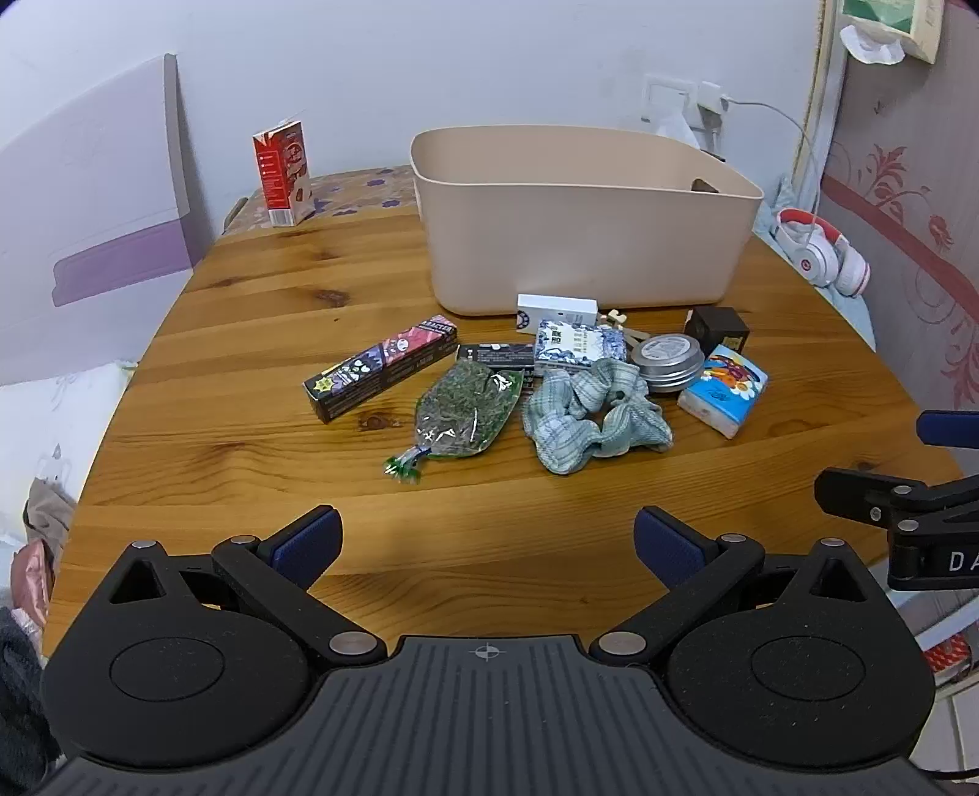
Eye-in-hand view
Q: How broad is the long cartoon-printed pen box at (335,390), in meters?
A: 0.029 m
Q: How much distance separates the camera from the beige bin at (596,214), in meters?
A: 0.288 m
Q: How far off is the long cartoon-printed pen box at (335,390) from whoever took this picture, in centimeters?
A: 27.3 cm
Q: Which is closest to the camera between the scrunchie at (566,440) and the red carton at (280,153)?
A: the scrunchie
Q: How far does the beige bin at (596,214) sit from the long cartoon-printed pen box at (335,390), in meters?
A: 0.209 m
